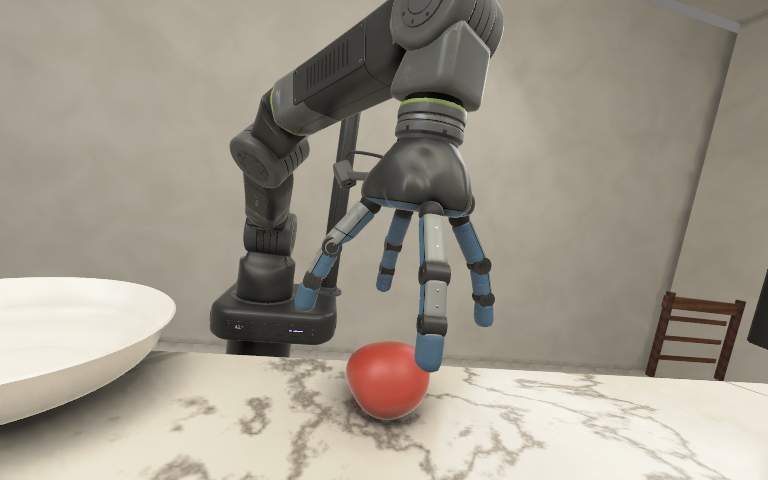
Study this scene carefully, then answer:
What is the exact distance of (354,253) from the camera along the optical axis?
222.4cm

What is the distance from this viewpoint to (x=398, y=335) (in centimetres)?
237.1

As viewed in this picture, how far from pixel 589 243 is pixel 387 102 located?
201.0cm

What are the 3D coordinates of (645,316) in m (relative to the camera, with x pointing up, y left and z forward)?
(-0.693, -2.368, 2.775)

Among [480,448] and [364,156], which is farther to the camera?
[364,156]

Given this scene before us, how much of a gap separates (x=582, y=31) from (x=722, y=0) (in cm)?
101.5

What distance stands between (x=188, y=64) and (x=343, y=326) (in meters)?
1.99

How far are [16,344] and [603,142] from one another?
3.16 meters

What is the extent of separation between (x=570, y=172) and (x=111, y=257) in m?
3.33

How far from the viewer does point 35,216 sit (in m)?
1.85

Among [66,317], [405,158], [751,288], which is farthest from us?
[751,288]

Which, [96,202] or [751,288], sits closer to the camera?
[96,202]

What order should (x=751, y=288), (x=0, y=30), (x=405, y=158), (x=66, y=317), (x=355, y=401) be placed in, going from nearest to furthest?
(x=405, y=158) < (x=355, y=401) < (x=66, y=317) < (x=0, y=30) < (x=751, y=288)

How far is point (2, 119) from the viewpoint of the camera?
5.767ft

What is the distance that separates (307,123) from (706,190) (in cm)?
348.6

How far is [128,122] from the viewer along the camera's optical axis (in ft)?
6.13

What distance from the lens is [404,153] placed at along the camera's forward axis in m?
0.24

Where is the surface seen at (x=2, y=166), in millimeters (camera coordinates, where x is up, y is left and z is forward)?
(428, 2224, 1787)

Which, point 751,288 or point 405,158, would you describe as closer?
point 405,158

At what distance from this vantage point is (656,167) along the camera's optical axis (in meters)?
2.58

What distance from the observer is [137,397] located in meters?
0.25

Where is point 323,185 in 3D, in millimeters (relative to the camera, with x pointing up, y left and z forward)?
(377, 419, 2122)

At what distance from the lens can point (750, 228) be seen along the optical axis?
2.23 metres
